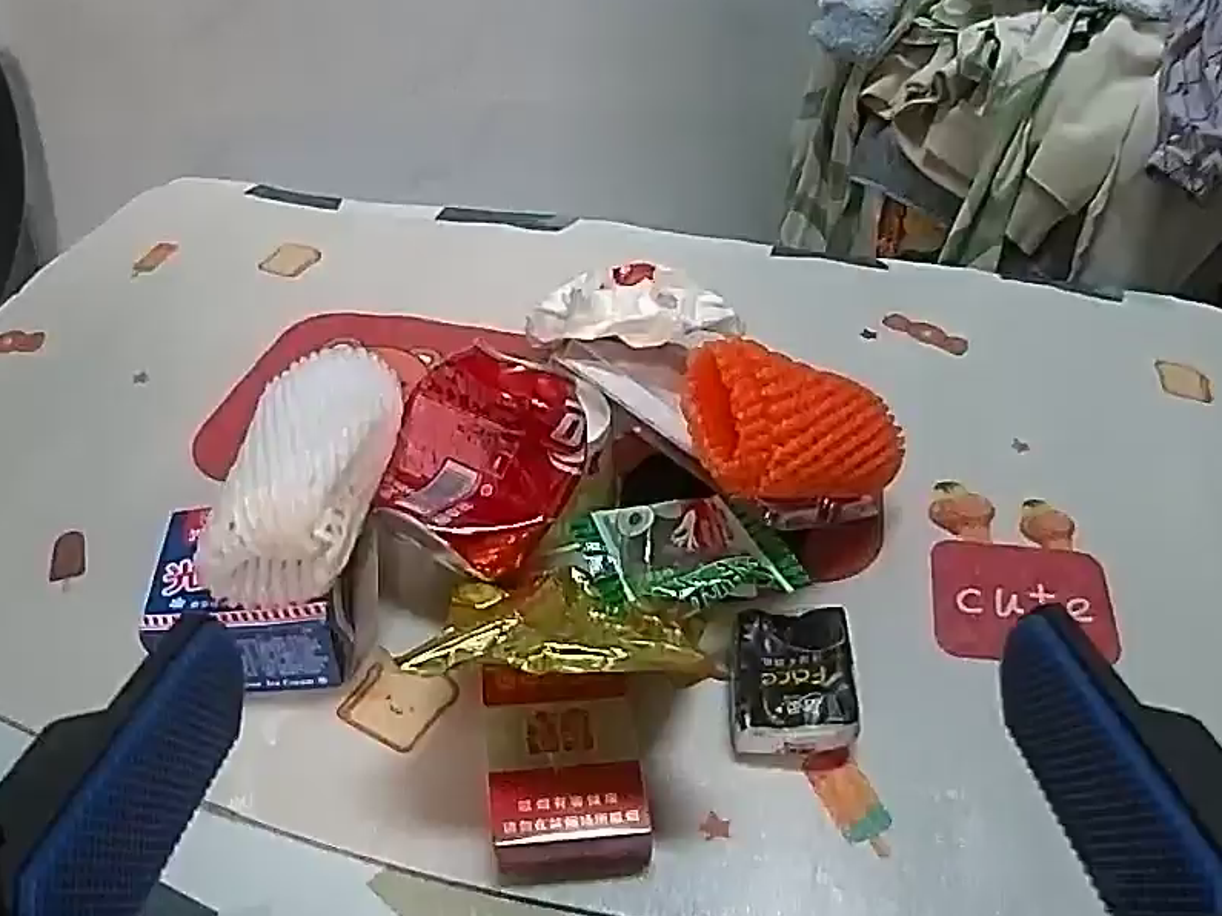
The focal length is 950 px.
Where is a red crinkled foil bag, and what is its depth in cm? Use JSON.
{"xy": [488, 466], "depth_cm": 42.3}
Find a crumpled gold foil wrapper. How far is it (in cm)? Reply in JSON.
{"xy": [564, 643], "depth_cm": 32.3}
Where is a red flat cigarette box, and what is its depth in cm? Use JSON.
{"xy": [567, 796], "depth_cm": 30.8}
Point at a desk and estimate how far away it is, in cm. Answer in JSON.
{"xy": [1164, 451], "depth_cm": 50.7}
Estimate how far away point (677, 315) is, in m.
0.490
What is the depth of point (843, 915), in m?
0.290
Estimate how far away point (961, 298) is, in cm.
65.6
